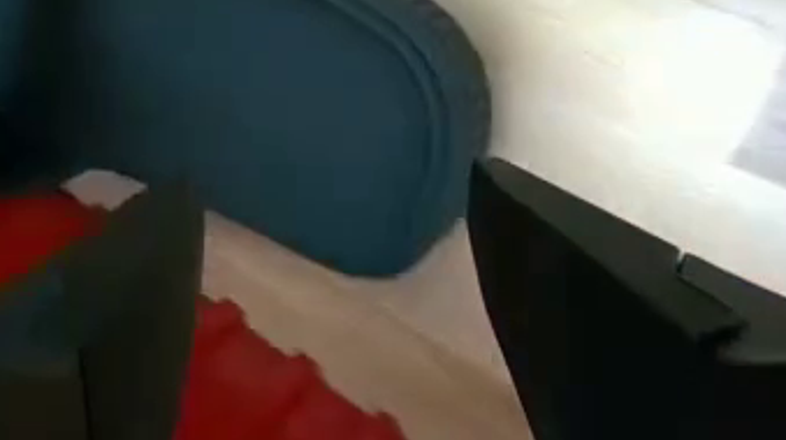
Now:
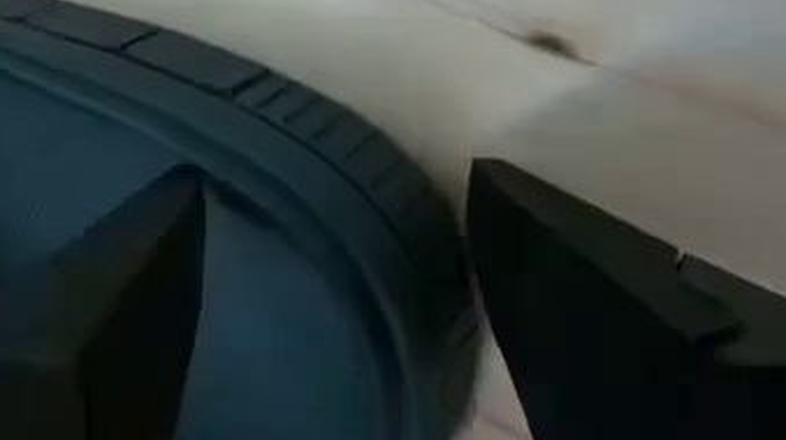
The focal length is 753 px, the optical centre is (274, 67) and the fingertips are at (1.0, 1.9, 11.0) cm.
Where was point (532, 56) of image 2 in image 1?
out of view
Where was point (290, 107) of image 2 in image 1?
out of view
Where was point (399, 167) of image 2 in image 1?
[455, 31]
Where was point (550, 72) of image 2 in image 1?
out of view
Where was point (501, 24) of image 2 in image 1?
out of view
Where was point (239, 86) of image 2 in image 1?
out of view
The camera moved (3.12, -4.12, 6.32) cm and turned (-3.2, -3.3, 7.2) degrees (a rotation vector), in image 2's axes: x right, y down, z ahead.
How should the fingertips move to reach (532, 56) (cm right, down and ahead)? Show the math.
Match in image 1: out of view, so can't triangulate
Estimated depth ≈ 9.8 cm
Right of the camera = (x - centre x) · depth / focal length = (532 - 274) · 9.8 / 753 = 3.4 cm
Down from the camera = (y - centre y) · depth / focal length = (56 - 67) · 9.8 / 753 = -0.1 cm
Offset = (right, down, depth) - fingertips = (3.4, -0.1, 9.8) - (1.0, 1.9, 11.0) = (2.4, -2.0, -1.2) cm
Between the fingers? no
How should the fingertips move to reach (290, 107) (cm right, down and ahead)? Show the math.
Match in image 1: out of view, so can't triangulate
Estimated depth ≈ 11.2 cm
Right of the camera = (x - centre x) · depth / focal length = (290 - 274) · 11.2 / 753 = 0.2 cm
Down from the camera = (y - centre y) · depth / focal length = (107 - 67) · 11.2 / 753 = 0.6 cm
Offset = (right, down, depth) - fingertips = (0.2, 0.6, 11.2) - (1.0, 1.9, 11.0) = (-0.8, -1.3, 0.2) cm
Between the fingers? maybe
